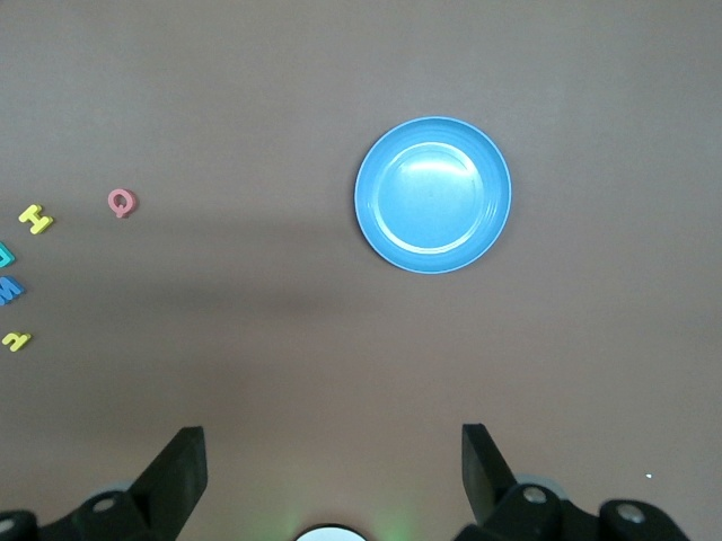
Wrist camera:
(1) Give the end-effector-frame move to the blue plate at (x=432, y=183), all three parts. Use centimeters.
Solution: Approximately 10 cm to the right, 13 cm up and 42 cm forward.
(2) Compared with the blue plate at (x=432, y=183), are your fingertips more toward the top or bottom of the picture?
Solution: The fingertips are nearer the bottom of the picture than the blue plate at (x=432, y=183).
